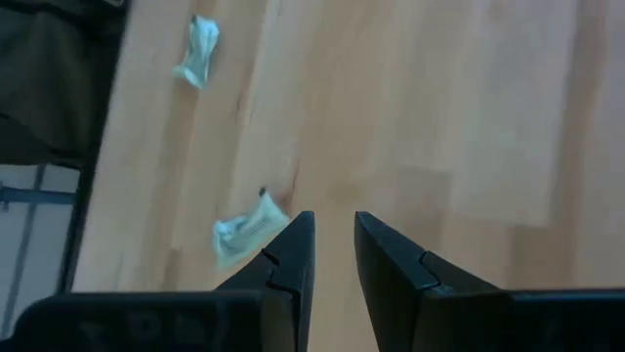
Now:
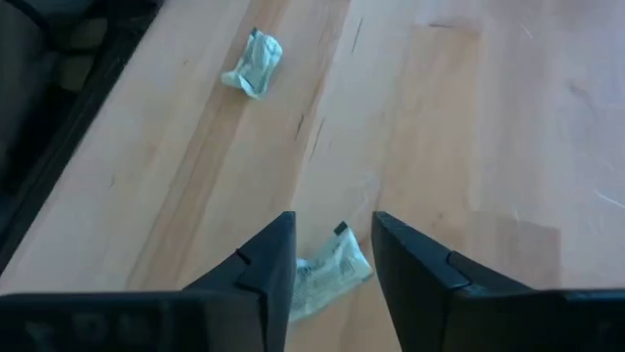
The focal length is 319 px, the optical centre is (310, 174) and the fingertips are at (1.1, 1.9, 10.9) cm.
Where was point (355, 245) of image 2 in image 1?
[270, 204]
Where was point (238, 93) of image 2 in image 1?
[186, 84]
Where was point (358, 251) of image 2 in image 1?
[275, 209]
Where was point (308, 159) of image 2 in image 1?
[245, 135]
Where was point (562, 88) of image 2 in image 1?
[482, 18]
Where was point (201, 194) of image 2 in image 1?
[176, 172]
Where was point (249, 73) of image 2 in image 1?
[193, 63]
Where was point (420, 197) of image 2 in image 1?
[330, 157]
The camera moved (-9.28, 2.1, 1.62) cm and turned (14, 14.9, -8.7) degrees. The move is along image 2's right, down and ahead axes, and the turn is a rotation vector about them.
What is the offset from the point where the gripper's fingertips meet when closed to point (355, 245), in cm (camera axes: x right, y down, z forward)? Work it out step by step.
Match in image 1: (270, 204)
Lens distortion: small
Without the rotation = (270, 204) rotated by (-14, -14.9, 8.7) degrees = (165, 277)
Disparity in x = 165 − 355 = -190 px
Pixels from centre = 165 − 310 = -145 px
Depth = (focal length × move right − pixels from centre × move ahead) / disparity = (319 × (-9.28) − (-145) × 1.62) / (-190) = (-2960.32 − (-234.9)) / (-190) = -2725.42 / (-190) = 14.3 cm
Right of the camera = (x − centre x) × depth / focal length = (355 − 310) × 14.3 / 319 = 2.0 cm
Down from the camera = (y − centre y) × depth / focal length = (245 − 174) × 14.3 / 319 = 3.2 cm
From the fingertips = (right, down, depth) − fingertips = (2.0, 3.2, 14.3) − (1.1, 1.9, 10.9) = (0.9, 1.3, 3.4) cm
If I closed now, would that point be between the fingertips? no
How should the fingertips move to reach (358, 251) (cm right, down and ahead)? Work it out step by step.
Match in image 1: (275, 209)
Lens distortion: small
Without the rotation = (275, 209) rotated by (-14, -14.9, 8.7) degrees = (169, 284)
Disparity in x = 169 − 358 = -189 px
Pixels from centre = 169 − 310 = -141 px
Depth = (focal length × move right − pixels from centre × move ahead) / disparity = (319 × (-9.28) − (-141) × 1.62) / (-189) = (-2960.32 − (-228.42)) / (-189) = -2731.9 / (-189) = 14.5 cm
Right of the camera = (x − centre x) × depth / focal length = (358 − 310) × 14.5 / 319 = 2.2 cm
Down from the camera = (y − centre y) × depth / focal length = (251 − 174) × 14.5 / 319 = 3.5 cm
From the fingertips = (right, down, depth) − fingertips = (2.2, 3.5, 14.5) − (1.1, 1.9, 10.9) = (1.1, 1.6, 3.6) cm
If I closed now, would that point be between the fingertips? no
